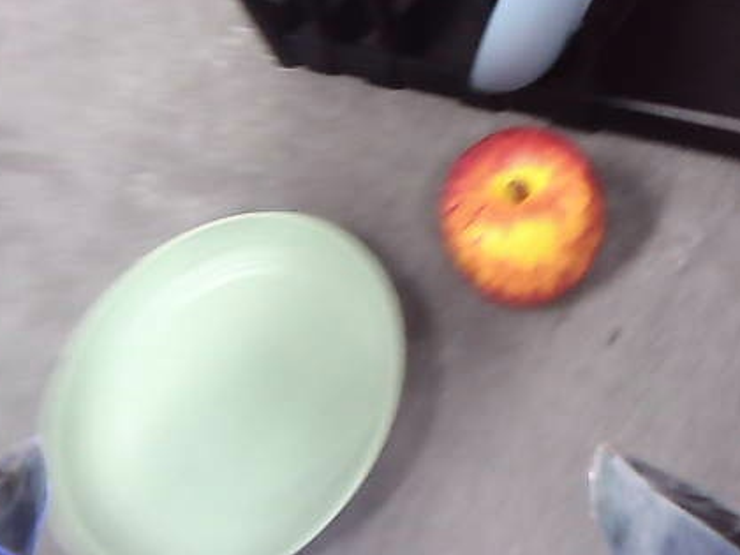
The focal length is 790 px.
Given the green plate @ 224,392 and the apple @ 520,198, the object that is smaller in reality is the apple.
With the camera unmoved, the horizontal direction the green plate @ 224,392 must move in to be centred is right.
The vertical direction in the picture that takes the apple @ 520,198 to the green plate @ 224,392 is down.
